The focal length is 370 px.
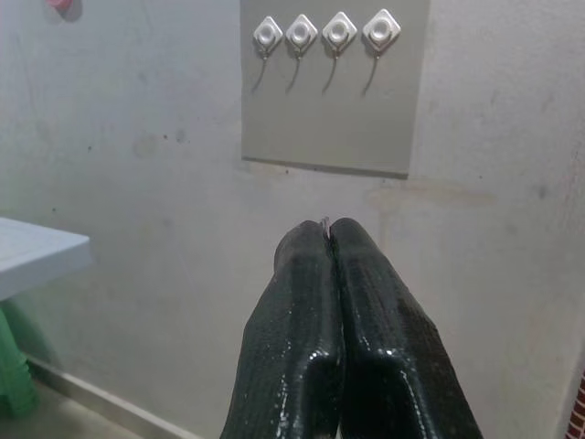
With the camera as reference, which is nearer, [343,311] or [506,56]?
[343,311]

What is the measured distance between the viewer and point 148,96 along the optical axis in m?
0.730

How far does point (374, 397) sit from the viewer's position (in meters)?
0.058

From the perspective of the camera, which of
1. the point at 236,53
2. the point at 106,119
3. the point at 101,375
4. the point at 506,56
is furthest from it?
the point at 101,375

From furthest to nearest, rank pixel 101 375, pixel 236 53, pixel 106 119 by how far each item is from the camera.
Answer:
pixel 101 375
pixel 106 119
pixel 236 53

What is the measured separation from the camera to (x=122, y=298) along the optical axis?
0.896 metres

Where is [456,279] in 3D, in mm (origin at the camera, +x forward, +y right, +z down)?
(563, 249, 96)

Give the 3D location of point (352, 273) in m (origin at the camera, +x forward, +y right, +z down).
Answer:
(0.070, 0.011, 0.011)

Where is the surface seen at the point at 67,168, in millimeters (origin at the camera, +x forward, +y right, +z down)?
(876, -530, -110)

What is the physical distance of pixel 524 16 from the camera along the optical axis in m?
0.454

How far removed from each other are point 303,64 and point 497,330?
1.632 ft

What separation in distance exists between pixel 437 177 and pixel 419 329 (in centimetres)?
51.9

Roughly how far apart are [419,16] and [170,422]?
3.367 feet

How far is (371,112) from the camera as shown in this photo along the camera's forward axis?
1.799 feet

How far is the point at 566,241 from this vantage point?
494 millimetres

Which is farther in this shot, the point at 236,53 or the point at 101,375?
the point at 101,375

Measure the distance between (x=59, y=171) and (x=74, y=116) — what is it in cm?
14.5

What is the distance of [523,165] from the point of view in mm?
492

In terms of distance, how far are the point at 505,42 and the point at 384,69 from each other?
0.151 m

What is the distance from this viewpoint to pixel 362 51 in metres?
0.530

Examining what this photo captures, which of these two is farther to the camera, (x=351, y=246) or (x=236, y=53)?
(x=236, y=53)

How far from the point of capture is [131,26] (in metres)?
0.708

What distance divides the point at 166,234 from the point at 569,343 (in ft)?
2.383
